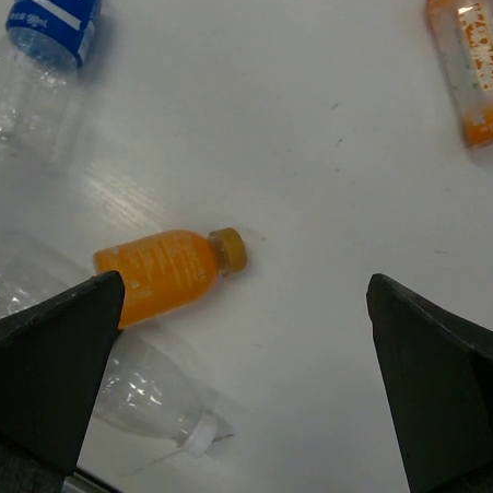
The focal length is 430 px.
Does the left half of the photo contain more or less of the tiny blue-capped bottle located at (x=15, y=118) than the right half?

more

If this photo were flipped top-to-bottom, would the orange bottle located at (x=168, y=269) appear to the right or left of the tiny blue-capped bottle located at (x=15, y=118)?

right

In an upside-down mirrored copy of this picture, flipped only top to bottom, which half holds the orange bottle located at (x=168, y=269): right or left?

left

